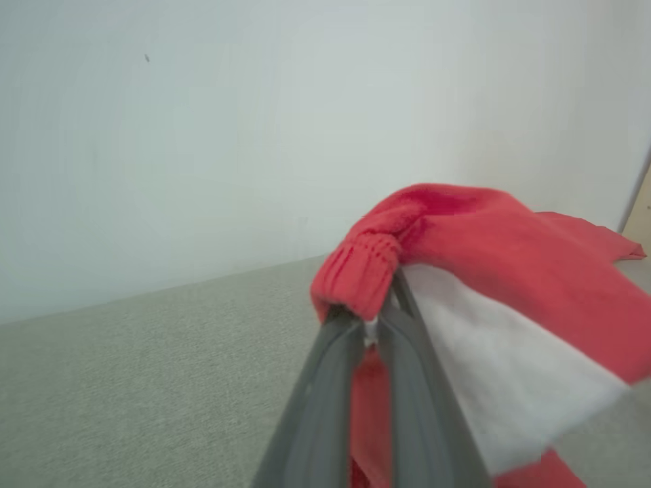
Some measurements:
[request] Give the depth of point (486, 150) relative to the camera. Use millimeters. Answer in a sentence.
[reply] Point (486, 150) sits 723 millimeters from the camera.
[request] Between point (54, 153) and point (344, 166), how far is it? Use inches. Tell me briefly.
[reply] Straight-line distance, point (344, 166) to point (54, 153): 16.0 inches.
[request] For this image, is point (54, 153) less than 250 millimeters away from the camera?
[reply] No.
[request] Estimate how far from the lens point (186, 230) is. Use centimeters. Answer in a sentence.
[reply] The depth of point (186, 230) is 53.7 centimeters.
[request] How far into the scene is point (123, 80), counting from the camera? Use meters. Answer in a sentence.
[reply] In this image, the depth of point (123, 80) is roughly 0.445 meters.
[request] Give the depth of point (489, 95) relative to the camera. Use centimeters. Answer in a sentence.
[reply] From the viewpoint of this photo, point (489, 95) is 67.5 centimeters away.
